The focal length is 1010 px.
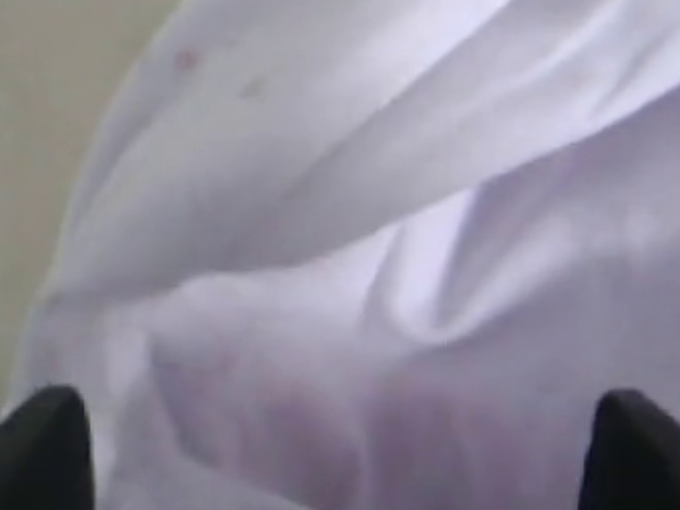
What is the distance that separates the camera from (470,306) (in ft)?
0.594

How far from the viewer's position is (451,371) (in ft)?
0.603

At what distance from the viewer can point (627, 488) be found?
0.100 m

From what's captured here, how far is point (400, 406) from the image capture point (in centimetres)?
18.8

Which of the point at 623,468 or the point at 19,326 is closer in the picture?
the point at 623,468

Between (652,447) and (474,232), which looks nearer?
(652,447)

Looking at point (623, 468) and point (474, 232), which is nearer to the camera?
point (623, 468)

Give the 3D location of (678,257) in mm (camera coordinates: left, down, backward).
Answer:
(-55, 0, -163)

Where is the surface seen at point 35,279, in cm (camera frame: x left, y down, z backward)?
(9.1, 0.7, -30.4)

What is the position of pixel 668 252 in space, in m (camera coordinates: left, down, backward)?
(-0.053, 0.000, -0.164)

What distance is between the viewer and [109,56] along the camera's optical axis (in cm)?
29.3

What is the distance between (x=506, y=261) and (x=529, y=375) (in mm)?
20

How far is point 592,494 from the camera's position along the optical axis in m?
0.108

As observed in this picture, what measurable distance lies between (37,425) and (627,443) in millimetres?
60

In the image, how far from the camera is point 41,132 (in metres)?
0.307

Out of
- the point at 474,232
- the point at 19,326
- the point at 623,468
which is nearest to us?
the point at 623,468

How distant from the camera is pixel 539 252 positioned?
17.5cm

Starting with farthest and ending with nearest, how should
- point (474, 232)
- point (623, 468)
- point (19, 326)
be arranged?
point (19, 326) → point (474, 232) → point (623, 468)

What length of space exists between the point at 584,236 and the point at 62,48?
19.3 cm

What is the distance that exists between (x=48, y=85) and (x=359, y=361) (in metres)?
0.166

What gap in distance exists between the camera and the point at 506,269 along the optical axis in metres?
0.178

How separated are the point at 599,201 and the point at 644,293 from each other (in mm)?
17
